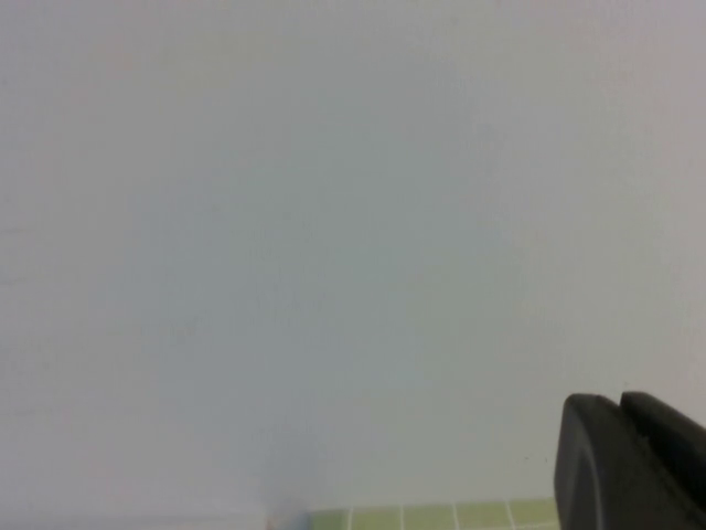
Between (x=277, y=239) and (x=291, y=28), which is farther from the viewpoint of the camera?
(x=277, y=239)

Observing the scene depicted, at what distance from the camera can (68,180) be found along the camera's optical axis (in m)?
0.468

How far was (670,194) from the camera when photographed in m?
0.445

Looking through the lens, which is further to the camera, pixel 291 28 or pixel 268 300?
pixel 268 300

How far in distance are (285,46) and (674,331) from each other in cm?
33.6

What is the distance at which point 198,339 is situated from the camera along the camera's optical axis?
0.510 metres

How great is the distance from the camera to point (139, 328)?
1.670ft

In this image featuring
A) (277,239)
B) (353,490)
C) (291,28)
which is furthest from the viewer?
(353,490)

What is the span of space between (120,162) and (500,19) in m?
0.266

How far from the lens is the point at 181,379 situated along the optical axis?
1.719 feet

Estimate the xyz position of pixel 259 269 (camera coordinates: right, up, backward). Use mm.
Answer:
(-65, 2, -484)

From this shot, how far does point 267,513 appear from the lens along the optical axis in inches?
22.38

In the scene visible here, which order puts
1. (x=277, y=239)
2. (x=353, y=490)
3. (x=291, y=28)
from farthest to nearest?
(x=353, y=490) → (x=277, y=239) → (x=291, y=28)

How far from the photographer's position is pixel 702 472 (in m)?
0.085

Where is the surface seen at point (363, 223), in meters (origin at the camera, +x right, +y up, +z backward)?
(0.010, 0.035, -0.465)

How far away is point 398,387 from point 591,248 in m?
0.174

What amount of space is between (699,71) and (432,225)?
0.620 ft

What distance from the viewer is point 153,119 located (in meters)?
0.447

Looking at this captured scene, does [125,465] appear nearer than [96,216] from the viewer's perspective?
No

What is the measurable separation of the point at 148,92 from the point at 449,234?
0.223 meters

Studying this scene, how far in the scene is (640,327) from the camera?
48.4 cm

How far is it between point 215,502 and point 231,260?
0.222 m

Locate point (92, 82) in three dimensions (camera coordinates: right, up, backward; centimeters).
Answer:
(-16.9, 12.6, -44.1)
